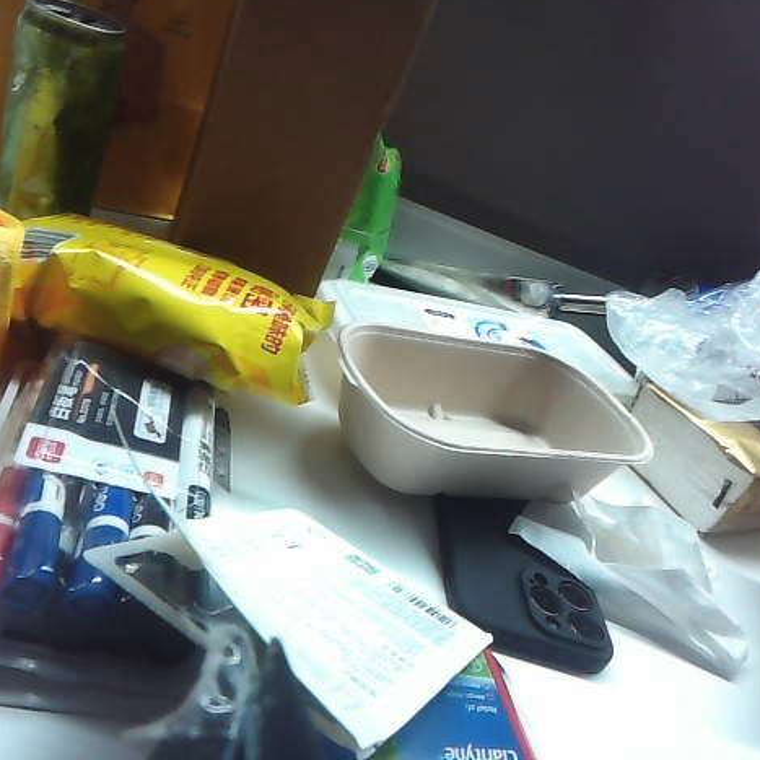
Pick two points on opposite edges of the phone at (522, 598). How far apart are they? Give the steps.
True size ≈ 10.2 cm
Edges: (444, 496), (577, 671)
Apparent size = √((577 - 444)² + (671 - 496)²) = 220 px
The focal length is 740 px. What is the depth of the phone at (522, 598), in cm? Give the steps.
Distance = focal length × true size / apparent size = 740 × 10.2 / 220 = 34.3 cm
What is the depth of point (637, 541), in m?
0.389
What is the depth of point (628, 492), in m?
0.491
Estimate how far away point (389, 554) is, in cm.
35.6
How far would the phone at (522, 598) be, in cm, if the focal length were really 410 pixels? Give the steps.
Distance = focal length × true size / apparent size = 410 × 10.2 / 220 = 19.0 cm
